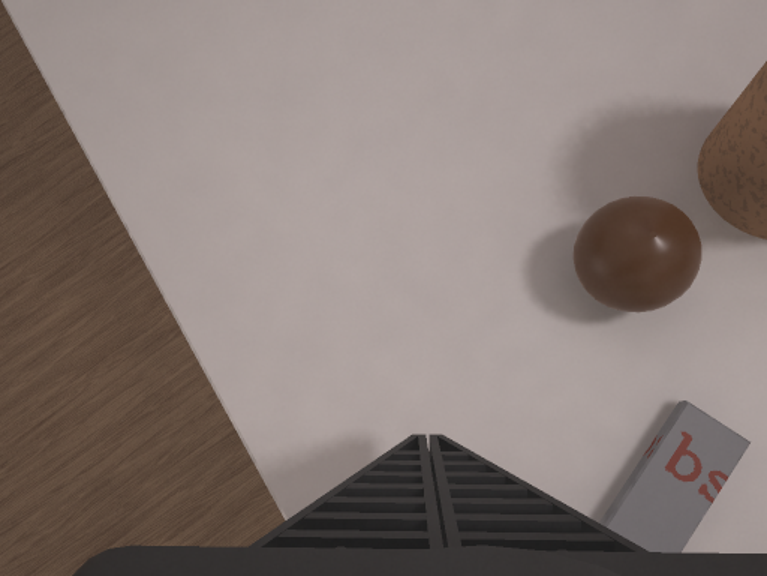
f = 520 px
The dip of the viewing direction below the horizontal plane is 72°.
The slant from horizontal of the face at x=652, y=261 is 24°.
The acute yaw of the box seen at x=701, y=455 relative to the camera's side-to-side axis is 53°.
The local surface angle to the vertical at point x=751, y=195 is 1°.
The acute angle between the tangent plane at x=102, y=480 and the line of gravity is 90°.
